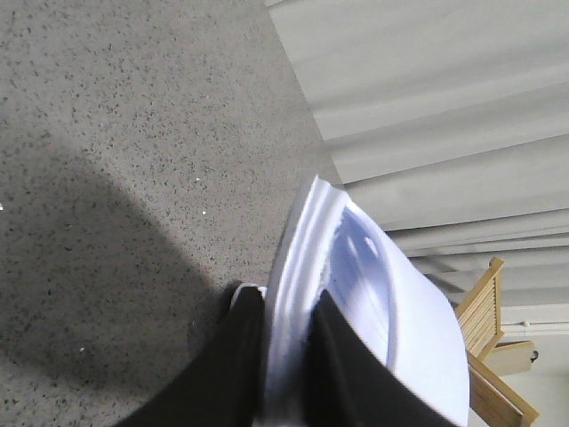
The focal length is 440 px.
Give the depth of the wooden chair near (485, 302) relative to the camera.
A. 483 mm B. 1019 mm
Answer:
B. 1019 mm
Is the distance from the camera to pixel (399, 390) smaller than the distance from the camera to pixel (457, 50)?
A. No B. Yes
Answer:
B. Yes
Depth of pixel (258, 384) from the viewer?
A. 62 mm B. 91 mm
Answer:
B. 91 mm
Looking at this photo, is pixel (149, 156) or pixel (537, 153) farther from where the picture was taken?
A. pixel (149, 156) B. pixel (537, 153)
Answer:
B. pixel (537, 153)
